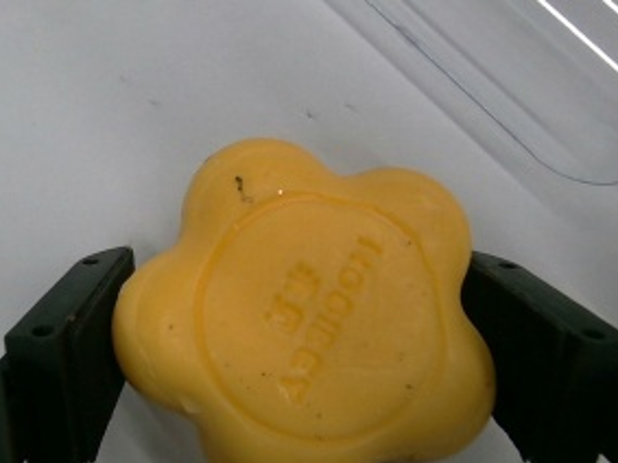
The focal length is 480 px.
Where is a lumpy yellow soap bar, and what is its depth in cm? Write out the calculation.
Position in the image: (293, 333)
Opposite edges: (146, 396), (468, 235)
Size in pixels = √((468 - 146)² + (396 - 235)²) = 360 px
Physical size ≈ 6.0 cm
Distance = focal length × physical size / size in pixels = 480 × 6.0 / 360 = 8.0 cm
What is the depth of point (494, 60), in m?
0.120
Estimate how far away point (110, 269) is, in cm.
8.3
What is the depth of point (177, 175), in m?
0.113
